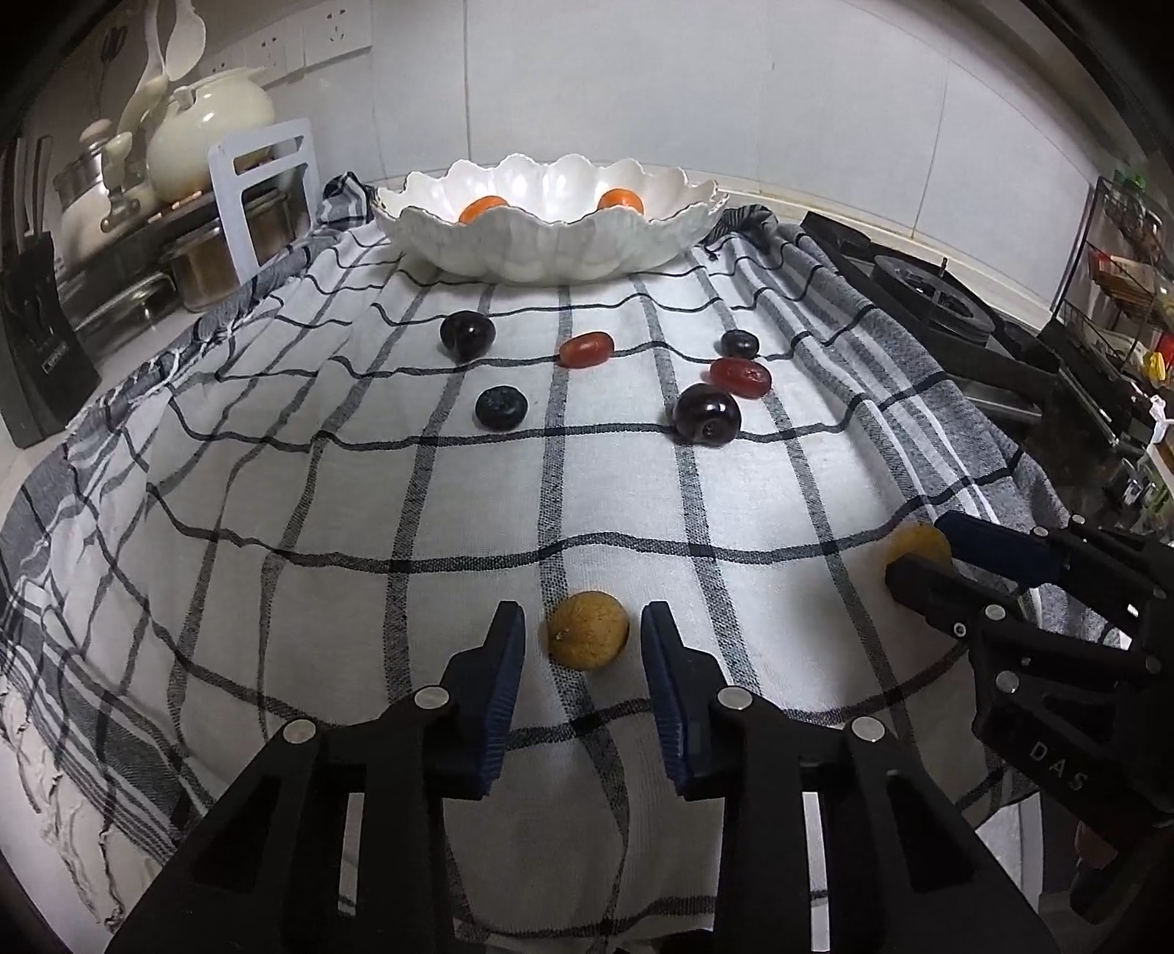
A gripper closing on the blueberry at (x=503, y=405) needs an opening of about 2.1 cm.
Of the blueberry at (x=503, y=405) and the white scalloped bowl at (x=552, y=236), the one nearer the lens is the blueberry.
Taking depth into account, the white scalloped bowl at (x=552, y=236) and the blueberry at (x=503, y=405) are 11.6 cm apart.
